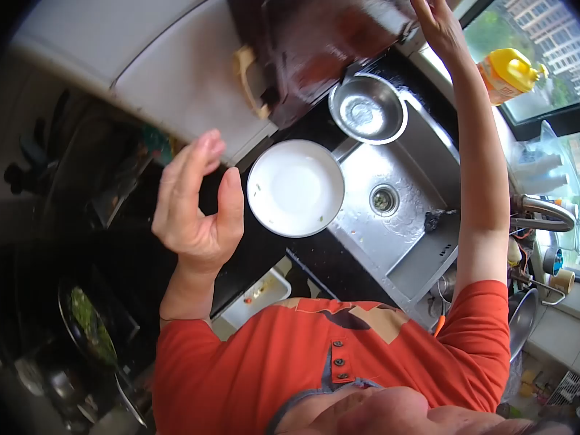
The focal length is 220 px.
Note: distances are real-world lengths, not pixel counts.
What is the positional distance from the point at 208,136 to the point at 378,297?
0.514 meters

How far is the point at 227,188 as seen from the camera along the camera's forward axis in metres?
0.158

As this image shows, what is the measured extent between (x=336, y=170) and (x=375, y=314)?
290mm

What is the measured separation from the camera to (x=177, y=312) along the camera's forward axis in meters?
0.287

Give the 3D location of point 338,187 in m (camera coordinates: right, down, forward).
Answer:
(0.101, -0.064, 0.453)

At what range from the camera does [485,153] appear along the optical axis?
178mm

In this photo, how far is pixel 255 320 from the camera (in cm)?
32.1

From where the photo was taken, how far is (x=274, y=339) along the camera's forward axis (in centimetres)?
26.6

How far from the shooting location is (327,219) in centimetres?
46.5

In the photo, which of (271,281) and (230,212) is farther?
(271,281)

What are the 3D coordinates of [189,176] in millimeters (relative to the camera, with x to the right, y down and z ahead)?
(-68, -28, 138)

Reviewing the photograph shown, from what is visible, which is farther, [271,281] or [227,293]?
[271,281]

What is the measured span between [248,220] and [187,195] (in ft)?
1.183

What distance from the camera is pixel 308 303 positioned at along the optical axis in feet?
1.145

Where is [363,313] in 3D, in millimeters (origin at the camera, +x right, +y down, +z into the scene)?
(111, 147, 305)

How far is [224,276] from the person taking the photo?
0.518 metres

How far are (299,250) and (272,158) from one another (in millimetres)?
210

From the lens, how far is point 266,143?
1.466 ft

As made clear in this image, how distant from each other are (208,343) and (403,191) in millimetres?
708

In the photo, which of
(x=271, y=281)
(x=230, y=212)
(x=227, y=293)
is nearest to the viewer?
(x=230, y=212)

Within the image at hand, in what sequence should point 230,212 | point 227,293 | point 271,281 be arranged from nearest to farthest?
point 230,212 < point 227,293 < point 271,281

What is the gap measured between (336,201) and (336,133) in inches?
6.87
